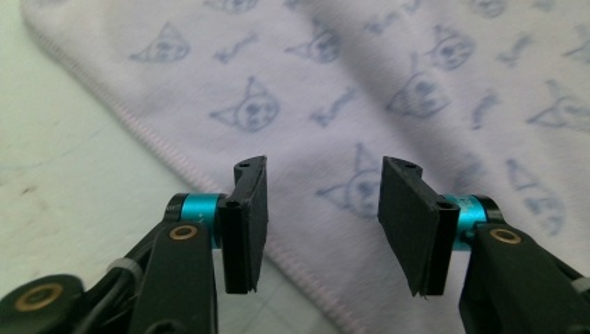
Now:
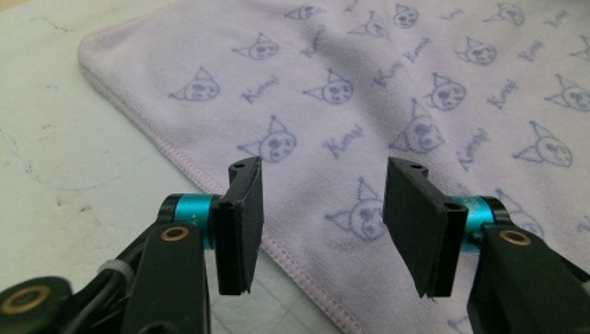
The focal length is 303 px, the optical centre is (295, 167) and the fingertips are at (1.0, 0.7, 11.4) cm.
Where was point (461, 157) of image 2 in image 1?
[468, 123]
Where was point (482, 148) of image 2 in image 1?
[492, 111]
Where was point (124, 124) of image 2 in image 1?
[77, 91]
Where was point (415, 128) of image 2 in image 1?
[415, 87]
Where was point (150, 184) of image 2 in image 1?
[107, 159]
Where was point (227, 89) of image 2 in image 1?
[198, 48]
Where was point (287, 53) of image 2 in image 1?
[267, 6]
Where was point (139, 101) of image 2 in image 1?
[94, 64]
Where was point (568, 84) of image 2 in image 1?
[588, 37]
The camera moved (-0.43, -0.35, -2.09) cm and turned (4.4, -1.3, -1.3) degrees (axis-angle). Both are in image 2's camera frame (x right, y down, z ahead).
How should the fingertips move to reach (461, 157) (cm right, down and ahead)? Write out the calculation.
Match in image 1: (468, 123)
Lens distortion: small
Without the rotation = (468, 123) rotated by (-4.4, 1.3, 1.3) degrees = (477, 150)
Disparity in x = 477 - 461 = 16 px
Pixels from centre = 477 - 295 = 182 px
Depth = (focal length * move right - pixels from centre * move ahead) / disparity = (303 * (-0.43) - 182 * (-2.09)) / 16 = (-130.29 - (-380.38)) / 16 = 250.09 / 16 = 15.6 cm
Right of the camera = (x - centre x) * depth / focal length = (461 - 295) * 15.6 / 303 = 8.5 cm
Down from the camera = (y - centre y) * depth / focal length = (157 - 167) * 15.6 / 303 = -0.5 cm
From the fingertips = (right, down, depth) - fingertips = (8.5, -0.5, 15.6) - (1.0, 0.7, 11.4) = (7.5, -1.2, 4.2) cm
Between the fingers? no
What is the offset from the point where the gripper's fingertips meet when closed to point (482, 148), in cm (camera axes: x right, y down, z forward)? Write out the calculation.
Match in image 1: (492, 111)
Lens distortion: small
Without the rotation = (492, 111) rotated by (-4.4, 1.3, 1.3) degrees = (501, 139)
Disparity in x = 501 - 482 = 19 px
Pixels from centre = 501 - 295 = 206 px
Depth = (focal length * move right - pixels from centre * move ahead) / disparity = (303 * (-0.43) - 206 * (-2.09)) / 19 = (-130.29 - (-430.54)) / 19 = 300.25 / 19 = 15.8 cm
Right of the camera = (x - centre x) * depth / focal length = (482 - 295) * 15.8 / 303 = 9.8 cm
Down from the camera = (y - centre y) * depth / focal length = (148 - 167) * 15.8 / 303 = -1.0 cm
From the fingertips = (right, down, depth) - fingertips = (9.8, -1.0, 15.8) - (1.0, 0.7, 11.4) = (8.8, -1.7, 4.4) cm
Between the fingers? no
